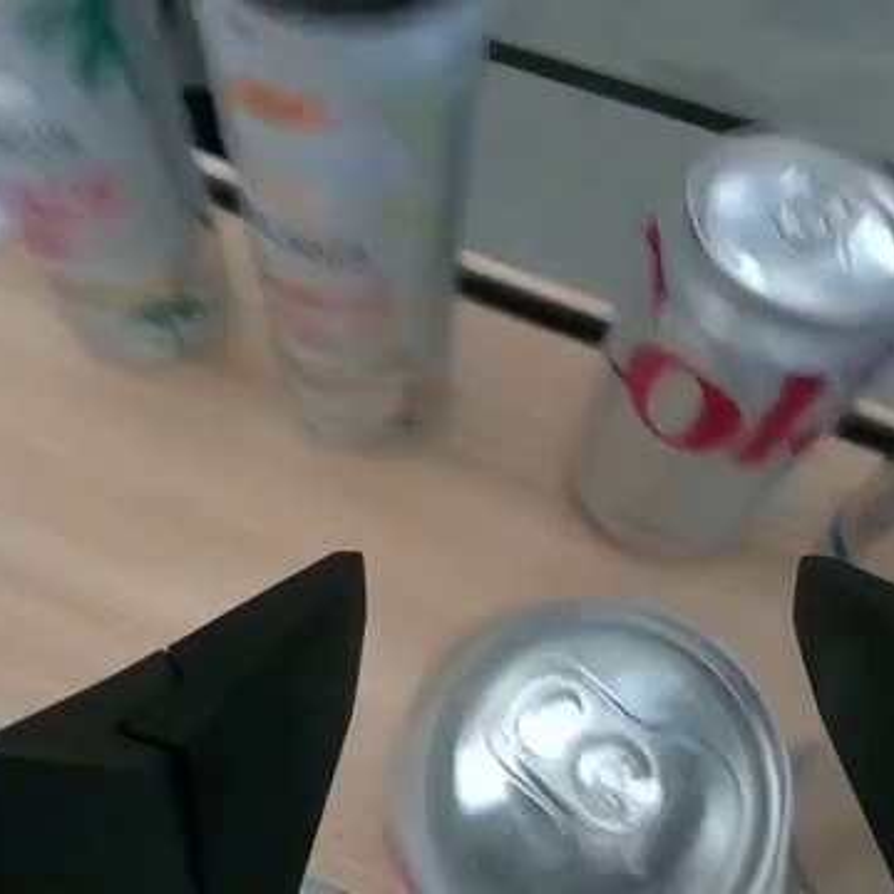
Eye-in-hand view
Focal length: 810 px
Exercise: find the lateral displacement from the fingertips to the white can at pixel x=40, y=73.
11.7 centimeters to the left

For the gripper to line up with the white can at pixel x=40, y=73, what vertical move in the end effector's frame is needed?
7.2 centimeters up

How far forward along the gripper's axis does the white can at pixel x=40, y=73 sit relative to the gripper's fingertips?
approx. 10.3 centimeters

